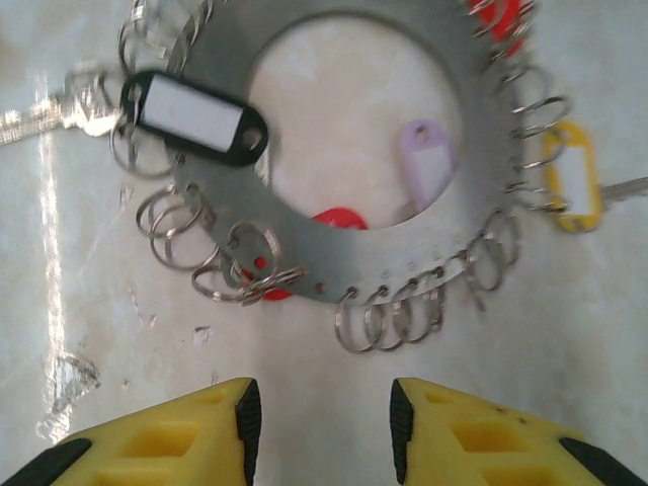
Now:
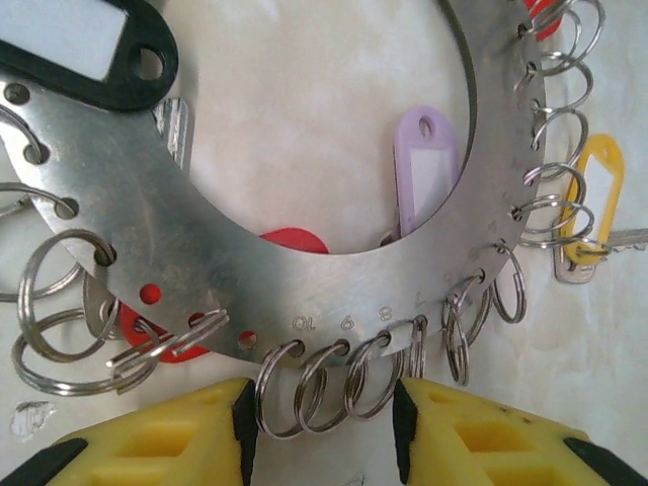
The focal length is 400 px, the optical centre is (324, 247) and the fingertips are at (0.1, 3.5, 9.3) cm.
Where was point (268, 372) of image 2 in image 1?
[338, 308]
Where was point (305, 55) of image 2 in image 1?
[335, 98]
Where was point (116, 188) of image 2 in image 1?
[235, 204]
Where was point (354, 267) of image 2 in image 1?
[385, 237]
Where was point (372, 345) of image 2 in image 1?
[405, 289]
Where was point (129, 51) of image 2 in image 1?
[240, 133]
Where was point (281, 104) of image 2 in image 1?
[323, 132]
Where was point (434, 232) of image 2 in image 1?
[442, 208]
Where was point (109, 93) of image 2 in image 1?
[230, 157]
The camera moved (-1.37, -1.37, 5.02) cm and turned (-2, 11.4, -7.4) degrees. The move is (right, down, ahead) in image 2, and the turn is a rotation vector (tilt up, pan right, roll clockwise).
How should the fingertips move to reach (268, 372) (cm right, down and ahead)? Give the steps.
In image 1: (338, 308)
Lens distortion: small
Without the rotation = (338, 308) rotated by (2, -11.4, 7.4) degrees = (251, 291)
Disparity in y = 291 - 372 = -81 px
Pixels from centre = 291 - 247 = 44 px
Depth = (focal length * move down - pixels from centre * move ahead) / disparity = (400 * (-1.37) - 44 * 5.02) / (-81) = (-548 - 220.88) / (-81) = -768.88 / (-81) = 9.5 cm
Right of the camera = (x - centre x) * depth / focal length = (268 - 324) * 9.5 / 400 = -1.3 cm
Down from the camera = (y - centre y) * depth / focal length = (372 - 247) * 9.5 / 400 = 3.0 cm
Offset = (right, down, depth) - fingertips = (-1.3, 3.0, 9.5) - (0.1, 3.5, 9.3) = (-1.4, -0.5, 0.2) cm
Between the fingers? yes
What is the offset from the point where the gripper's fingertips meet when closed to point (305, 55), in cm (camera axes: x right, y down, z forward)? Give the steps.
In image 1: (335, 98)
Lens distortion: small
Without the rotation = (335, 98) rotated by (2, -11.4, 7.4) degrees = (275, 78)
Disparity in x = 275 - 305 = -30 px
Pixels from centre = 275 - 324 = -49 px
Depth = (focal length * move right - pixels from centre * move ahead) / disparity = (400 * (-1.37) - (-49) * 5.02) / (-30) = (-548 - (-245.98)) / (-30) = -302.02 / (-30) = 10.1 cm
Right of the camera = (x - centre x) * depth / focal length = (305 - 324) * 10.1 / 400 = -0.5 cm
Down from the camera = (y - centre y) * depth / focal length = (55 - 247) * 10.1 / 400 = -4.8 cm
Offset = (right, down, depth) - fingertips = (-0.5, -4.8, 10.1) - (0.1, 3.5, 9.3) = (-0.6, -8.3, 0.8) cm
Between the fingers? no
